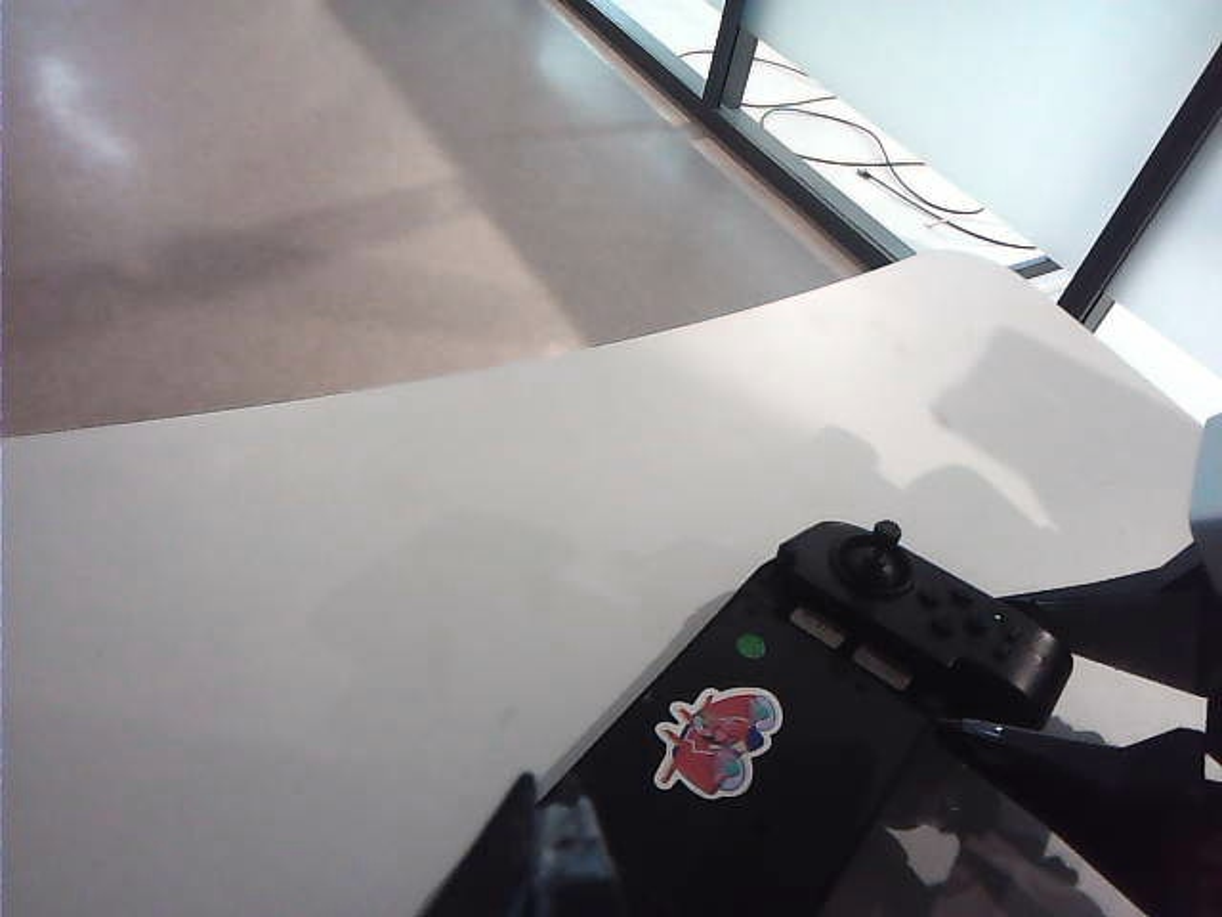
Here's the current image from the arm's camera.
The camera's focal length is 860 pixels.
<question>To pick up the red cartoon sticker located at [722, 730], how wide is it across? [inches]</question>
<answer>1.4</answer>
